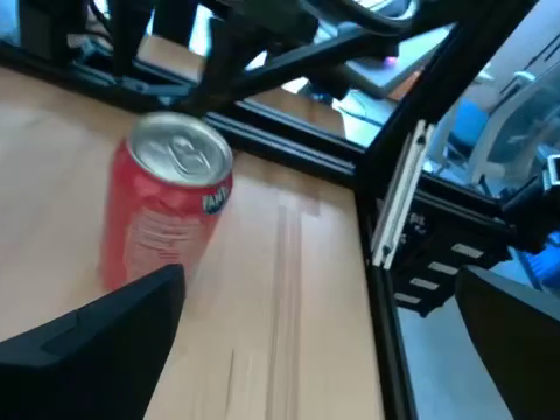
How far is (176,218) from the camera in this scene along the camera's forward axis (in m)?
0.189

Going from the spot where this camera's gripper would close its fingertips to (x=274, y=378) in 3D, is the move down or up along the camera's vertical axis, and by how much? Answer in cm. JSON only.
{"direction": "down", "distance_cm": 9.8}

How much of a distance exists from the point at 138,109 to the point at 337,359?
305 mm

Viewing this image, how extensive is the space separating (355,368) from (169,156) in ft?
0.711

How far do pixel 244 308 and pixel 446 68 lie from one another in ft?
0.915

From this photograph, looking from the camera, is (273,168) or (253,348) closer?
(253,348)

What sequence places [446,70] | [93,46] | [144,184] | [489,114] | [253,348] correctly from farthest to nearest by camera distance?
[489,114] → [93,46] → [446,70] → [253,348] → [144,184]

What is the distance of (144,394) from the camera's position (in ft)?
0.273

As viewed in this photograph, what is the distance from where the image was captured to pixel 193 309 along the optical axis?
0.899 ft

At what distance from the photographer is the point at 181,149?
193mm

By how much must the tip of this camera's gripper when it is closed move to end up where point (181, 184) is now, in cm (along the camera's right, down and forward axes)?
(-5.8, -3.2, 7.1)

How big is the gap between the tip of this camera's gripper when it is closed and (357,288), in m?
0.255

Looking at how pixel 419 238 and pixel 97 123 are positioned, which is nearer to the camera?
pixel 97 123

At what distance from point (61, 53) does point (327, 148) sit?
0.973 feet

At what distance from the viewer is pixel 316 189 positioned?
426 millimetres

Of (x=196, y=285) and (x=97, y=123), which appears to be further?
(x=97, y=123)

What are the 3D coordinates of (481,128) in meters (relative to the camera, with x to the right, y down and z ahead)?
(0.854, -0.344, 1.586)

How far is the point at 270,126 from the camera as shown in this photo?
0.449 metres

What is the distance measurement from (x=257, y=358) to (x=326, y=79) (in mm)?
419

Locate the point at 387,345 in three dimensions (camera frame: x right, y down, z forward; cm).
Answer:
(9.1, 11.5, 31.6)

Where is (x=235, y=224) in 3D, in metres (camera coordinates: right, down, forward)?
(-0.041, 0.013, 0.345)

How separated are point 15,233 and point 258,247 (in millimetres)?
181

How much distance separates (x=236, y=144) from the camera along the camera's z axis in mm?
412

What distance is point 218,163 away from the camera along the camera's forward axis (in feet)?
0.648

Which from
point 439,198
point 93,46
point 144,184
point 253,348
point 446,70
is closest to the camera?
point 144,184

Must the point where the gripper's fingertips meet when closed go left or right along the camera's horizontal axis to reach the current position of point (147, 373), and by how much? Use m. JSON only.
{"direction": "left", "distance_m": 0.041}

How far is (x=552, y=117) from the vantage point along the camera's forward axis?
5.035ft
